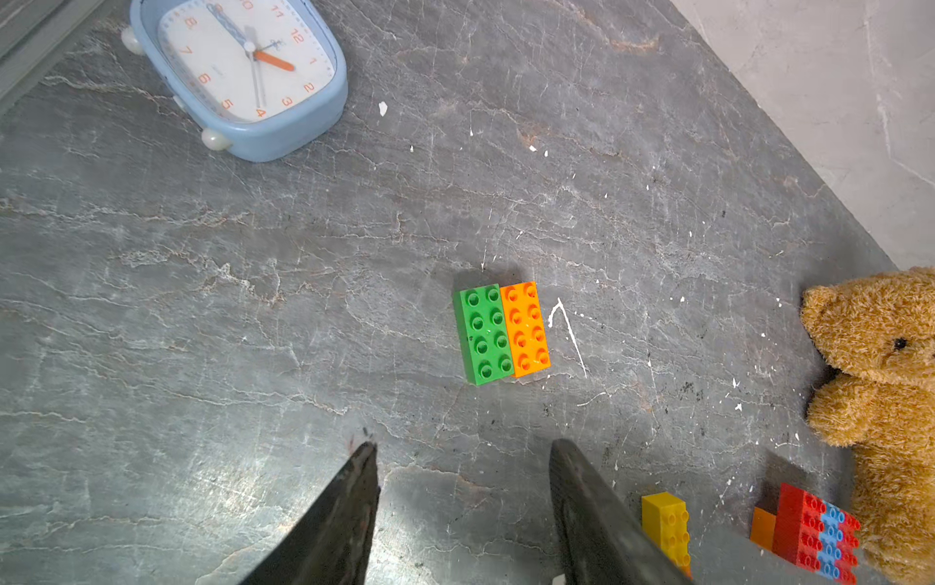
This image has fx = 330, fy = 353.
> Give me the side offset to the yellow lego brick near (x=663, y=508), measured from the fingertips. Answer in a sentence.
Measured left/right from the fingertips, the yellow lego brick near (x=663, y=508) sits 16.8 cm right.
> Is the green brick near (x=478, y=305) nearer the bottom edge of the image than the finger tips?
No.
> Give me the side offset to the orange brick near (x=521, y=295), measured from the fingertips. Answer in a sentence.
Measured left/right from the fingertips, the orange brick near (x=521, y=295) sits 4.2 cm right.
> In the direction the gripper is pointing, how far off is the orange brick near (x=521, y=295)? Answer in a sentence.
The axial distance from the jaws to the orange brick near (x=521, y=295) is 15.5 cm.
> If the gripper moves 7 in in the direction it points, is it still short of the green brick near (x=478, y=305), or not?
No.
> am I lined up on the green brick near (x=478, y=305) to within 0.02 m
No.
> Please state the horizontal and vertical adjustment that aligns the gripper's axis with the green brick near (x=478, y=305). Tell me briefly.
It's 0.9 cm right and 3.5 cm down.
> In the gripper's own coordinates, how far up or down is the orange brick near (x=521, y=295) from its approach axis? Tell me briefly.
It's 3.5 cm down.
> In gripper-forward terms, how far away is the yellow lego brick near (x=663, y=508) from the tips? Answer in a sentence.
Measured along the approach axis, the fingertips are short of the yellow lego brick near (x=663, y=508) by 10.3 cm.
